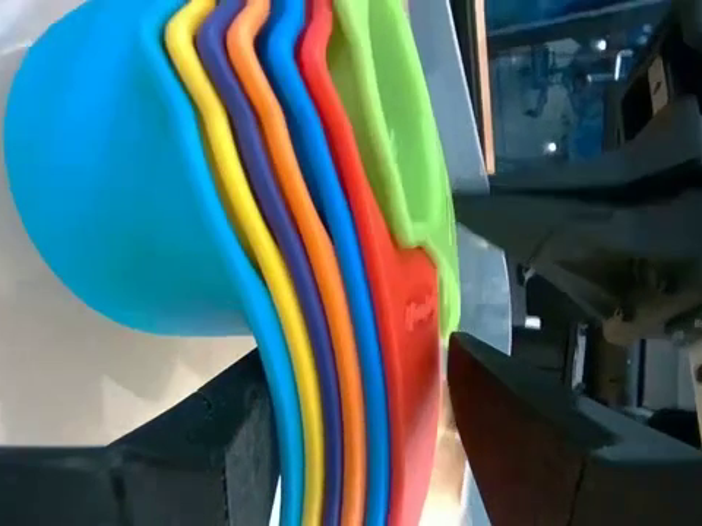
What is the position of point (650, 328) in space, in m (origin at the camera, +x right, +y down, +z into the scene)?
(0.103, 0.023, 0.169)

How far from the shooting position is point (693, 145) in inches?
6.12

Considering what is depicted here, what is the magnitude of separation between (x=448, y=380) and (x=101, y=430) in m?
0.109

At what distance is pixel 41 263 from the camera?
125 millimetres

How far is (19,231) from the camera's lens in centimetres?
11.9

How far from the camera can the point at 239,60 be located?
84mm

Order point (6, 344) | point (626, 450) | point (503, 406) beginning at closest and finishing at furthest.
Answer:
1. point (626, 450)
2. point (503, 406)
3. point (6, 344)

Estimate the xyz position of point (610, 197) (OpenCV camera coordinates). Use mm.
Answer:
(91, -23, 171)

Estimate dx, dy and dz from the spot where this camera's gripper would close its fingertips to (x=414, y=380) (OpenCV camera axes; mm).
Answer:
(10, 5, -7)

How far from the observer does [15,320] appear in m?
0.119

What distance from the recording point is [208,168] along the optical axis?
8.4cm

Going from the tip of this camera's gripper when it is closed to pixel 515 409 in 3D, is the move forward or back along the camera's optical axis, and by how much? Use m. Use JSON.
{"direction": "back", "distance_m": 0.034}

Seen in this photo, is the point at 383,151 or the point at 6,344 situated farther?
the point at 6,344

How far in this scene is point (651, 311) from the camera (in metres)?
0.165

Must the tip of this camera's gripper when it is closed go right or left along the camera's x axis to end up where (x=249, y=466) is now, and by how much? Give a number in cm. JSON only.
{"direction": "left", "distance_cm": 1.9}

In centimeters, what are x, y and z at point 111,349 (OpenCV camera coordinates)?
(-7.6, 2.7, 14.5)

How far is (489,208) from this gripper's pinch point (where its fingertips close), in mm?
94

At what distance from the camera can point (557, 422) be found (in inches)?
2.61

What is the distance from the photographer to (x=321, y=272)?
0.087 meters

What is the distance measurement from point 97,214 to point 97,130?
0.018 m

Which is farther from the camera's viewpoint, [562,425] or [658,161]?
[658,161]

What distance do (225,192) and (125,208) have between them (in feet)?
0.098

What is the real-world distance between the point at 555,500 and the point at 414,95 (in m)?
0.084

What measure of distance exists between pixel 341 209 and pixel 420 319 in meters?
0.033

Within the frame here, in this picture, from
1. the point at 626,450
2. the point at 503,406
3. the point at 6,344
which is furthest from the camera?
the point at 6,344

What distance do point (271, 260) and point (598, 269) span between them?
0.128 meters
